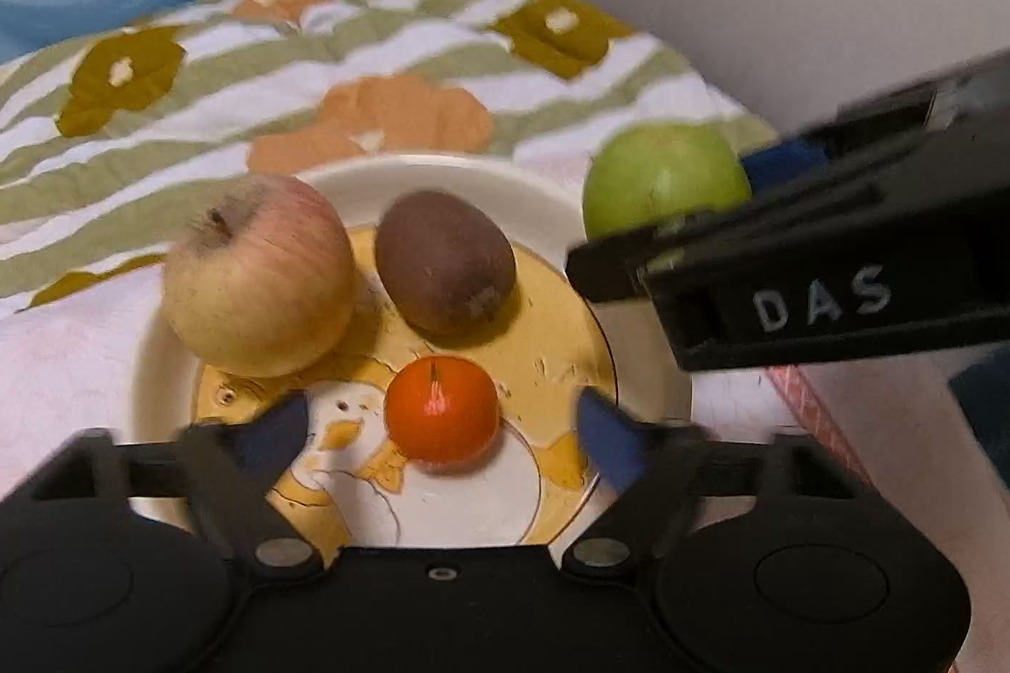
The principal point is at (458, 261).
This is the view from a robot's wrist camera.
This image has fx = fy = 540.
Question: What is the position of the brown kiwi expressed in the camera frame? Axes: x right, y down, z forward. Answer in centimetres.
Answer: (0.1, -0.4, 18.9)

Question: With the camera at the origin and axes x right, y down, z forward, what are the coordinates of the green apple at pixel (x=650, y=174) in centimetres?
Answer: (5.3, -2.6, 12.9)

